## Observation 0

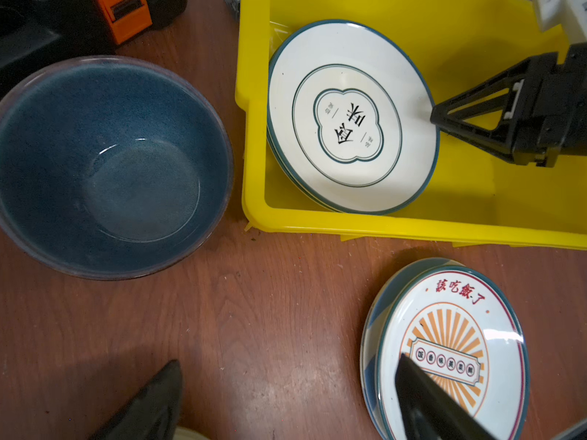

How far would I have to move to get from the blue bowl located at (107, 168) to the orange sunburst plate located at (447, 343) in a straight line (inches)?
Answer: 14.7
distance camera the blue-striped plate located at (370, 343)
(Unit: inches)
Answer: 9.4
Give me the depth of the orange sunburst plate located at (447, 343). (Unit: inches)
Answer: 10.7
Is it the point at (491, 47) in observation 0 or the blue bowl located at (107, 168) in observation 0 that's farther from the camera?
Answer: point at (491, 47) in observation 0
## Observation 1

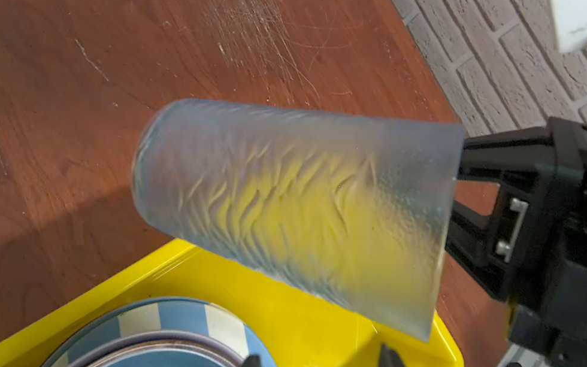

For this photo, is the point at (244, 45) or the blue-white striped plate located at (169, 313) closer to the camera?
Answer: blue-white striped plate located at (169, 313)
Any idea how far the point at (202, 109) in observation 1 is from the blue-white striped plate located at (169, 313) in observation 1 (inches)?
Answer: 8.4
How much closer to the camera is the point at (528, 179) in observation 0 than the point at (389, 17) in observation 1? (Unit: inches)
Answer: 13.8
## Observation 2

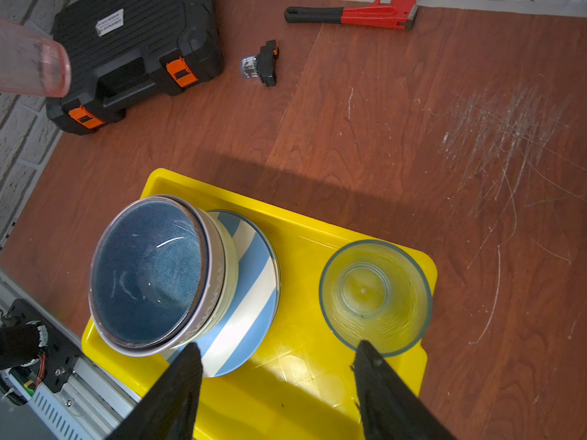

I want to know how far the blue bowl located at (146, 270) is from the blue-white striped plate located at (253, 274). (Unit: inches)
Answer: 5.3
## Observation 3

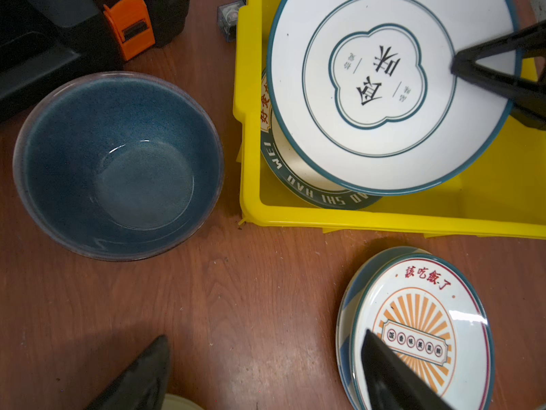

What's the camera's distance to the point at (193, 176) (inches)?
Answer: 9.3
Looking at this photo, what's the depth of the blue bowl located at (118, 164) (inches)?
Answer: 8.7
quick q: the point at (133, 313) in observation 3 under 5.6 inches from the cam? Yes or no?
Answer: no
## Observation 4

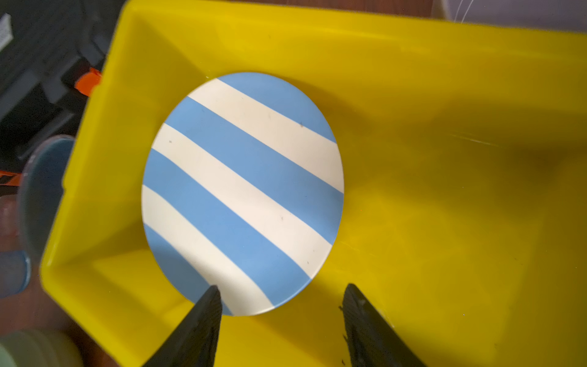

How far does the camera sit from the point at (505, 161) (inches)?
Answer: 6.2
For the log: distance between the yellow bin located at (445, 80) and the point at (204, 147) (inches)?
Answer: 7.5
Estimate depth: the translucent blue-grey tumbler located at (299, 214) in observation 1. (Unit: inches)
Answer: 6.1
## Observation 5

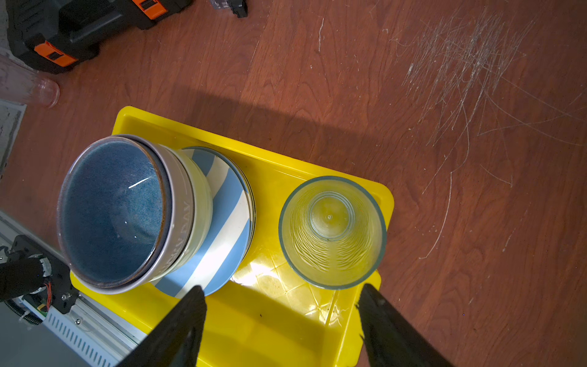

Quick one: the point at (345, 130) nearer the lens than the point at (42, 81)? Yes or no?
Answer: yes
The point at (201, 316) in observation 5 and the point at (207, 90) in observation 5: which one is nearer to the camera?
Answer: point at (201, 316) in observation 5
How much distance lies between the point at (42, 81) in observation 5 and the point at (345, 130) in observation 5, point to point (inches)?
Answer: 26.7
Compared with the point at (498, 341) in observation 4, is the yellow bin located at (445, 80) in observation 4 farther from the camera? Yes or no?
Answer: no
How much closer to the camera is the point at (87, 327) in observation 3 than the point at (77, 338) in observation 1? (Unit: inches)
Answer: 4.9
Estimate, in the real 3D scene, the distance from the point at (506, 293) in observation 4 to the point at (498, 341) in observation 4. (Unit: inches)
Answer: 1.3
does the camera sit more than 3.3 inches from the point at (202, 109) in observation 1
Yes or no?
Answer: yes
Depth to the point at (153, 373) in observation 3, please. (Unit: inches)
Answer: 3.0
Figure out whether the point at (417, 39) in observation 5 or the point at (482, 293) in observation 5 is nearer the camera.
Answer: point at (482, 293) in observation 5
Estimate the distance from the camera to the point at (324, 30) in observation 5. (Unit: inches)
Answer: 13.0
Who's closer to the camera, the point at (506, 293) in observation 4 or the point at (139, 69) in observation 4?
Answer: point at (506, 293) in observation 4
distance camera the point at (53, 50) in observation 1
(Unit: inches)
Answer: 16.4
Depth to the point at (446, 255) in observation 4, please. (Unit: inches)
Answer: 6.5
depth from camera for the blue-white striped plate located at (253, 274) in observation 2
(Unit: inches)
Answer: 12.9
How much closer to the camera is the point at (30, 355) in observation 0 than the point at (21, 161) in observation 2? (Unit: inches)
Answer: 14.6
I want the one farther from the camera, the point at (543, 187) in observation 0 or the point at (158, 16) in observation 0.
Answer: point at (543, 187) in observation 0
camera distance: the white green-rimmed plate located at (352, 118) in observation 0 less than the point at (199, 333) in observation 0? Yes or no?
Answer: no
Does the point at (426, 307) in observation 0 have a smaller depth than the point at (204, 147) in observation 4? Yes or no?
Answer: no
